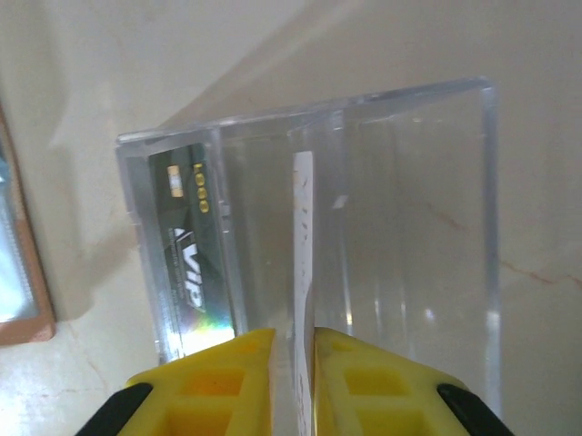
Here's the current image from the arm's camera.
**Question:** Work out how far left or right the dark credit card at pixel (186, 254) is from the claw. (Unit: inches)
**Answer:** Left: 1.5 inches.

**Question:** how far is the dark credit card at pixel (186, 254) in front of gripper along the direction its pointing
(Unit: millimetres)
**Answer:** Approx. 39 millimetres.

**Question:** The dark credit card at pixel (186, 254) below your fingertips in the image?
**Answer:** No.

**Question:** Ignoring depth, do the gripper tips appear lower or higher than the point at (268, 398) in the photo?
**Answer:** Higher.

